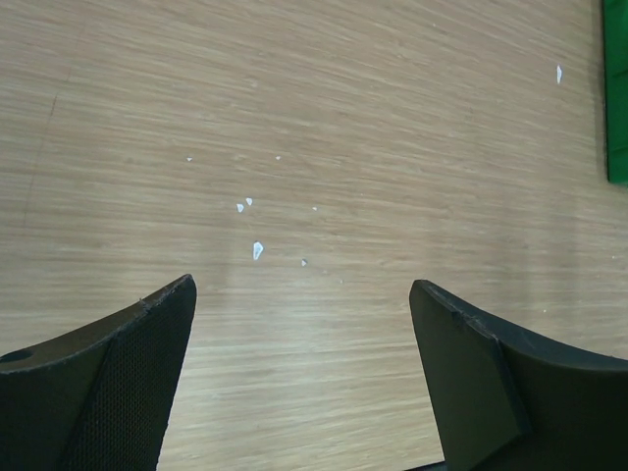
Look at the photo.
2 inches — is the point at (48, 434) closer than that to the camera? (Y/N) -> N
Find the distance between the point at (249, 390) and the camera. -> Close to 13.2 inches.
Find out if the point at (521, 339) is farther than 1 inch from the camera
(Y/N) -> Y
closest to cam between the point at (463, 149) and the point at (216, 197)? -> It looks like the point at (216, 197) is nearer.
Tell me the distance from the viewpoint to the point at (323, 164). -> Somewhere near 15.1 inches.
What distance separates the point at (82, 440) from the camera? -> It's about 2.9 inches away.
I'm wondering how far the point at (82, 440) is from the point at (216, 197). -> About 10.9 inches, straight-line.
